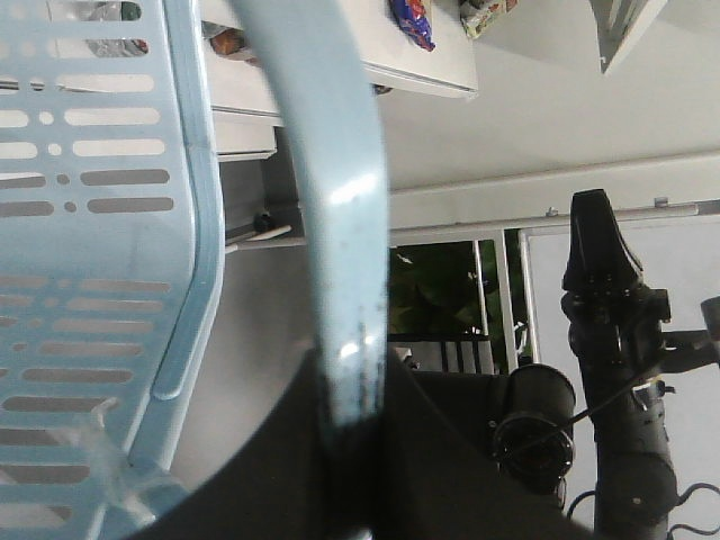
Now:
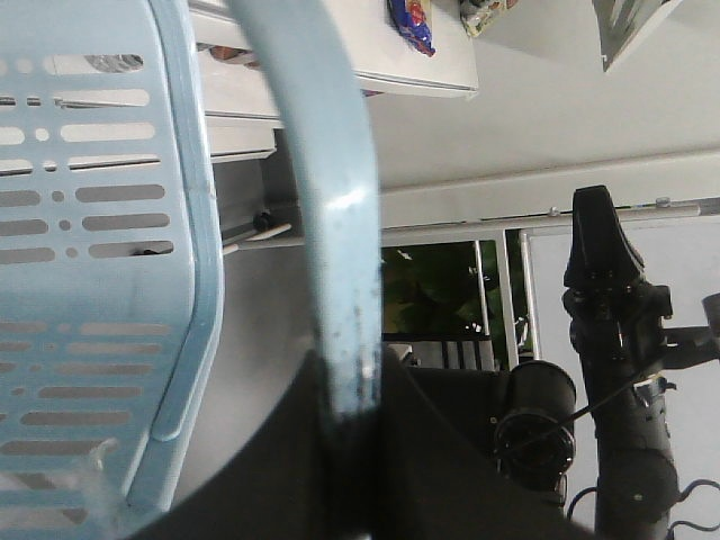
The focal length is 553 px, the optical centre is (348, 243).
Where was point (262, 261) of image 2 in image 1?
[262, 262]
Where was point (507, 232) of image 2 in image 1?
[506, 232]
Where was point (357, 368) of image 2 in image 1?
moved
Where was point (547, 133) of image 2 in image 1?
[546, 135]
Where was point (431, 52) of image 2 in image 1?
[430, 47]
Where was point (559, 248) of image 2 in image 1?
[558, 248]
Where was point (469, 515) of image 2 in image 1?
on the gripper
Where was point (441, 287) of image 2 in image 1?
[441, 290]
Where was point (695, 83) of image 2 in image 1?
[694, 86]
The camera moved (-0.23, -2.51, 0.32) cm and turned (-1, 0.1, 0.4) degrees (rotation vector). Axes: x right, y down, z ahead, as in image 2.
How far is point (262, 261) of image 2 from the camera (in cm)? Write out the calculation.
Match in image 1: (262, 262)
Lens distortion: small
Corrected for the turn = (262, 262) rotated by (1, -0.1, -0.4) degrees = (261, 253)
Disparity in y = 253 - 261 = -8 px, too small to triangulate
Estimated depth ≈ 165.0 cm
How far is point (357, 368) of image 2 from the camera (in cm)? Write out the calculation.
Match in image 1: it moved, so can't triangulate
Estimated depth ≈ 8.6 cm
